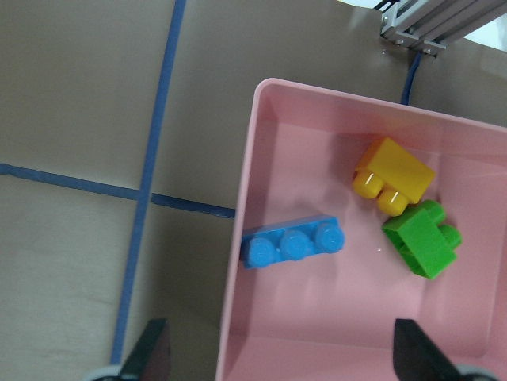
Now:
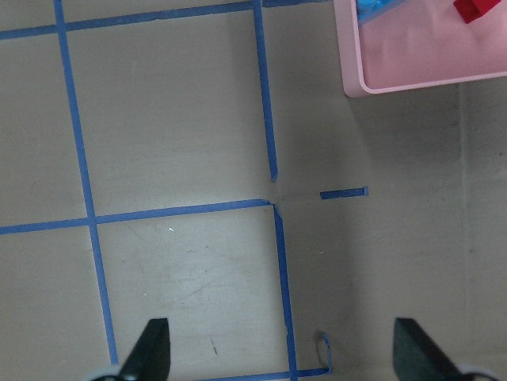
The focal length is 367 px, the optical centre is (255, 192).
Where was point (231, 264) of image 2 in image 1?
out of view
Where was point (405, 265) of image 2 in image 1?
out of view
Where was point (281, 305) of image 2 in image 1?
out of view
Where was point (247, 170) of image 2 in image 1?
out of view
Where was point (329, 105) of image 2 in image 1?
[196, 337]
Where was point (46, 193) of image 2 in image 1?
out of view
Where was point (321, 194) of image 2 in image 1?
out of view
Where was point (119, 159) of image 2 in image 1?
out of view
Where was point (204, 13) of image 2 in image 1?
[75, 186]
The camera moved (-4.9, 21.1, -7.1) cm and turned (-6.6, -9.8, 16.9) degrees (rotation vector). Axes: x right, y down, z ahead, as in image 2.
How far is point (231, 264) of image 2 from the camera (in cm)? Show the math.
Match in image 1: out of view, so can't triangulate
Estimated depth: about 48.0 cm
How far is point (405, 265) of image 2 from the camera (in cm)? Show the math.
Match in image 1: out of view, so can't triangulate
Estimated depth: about 47.8 cm
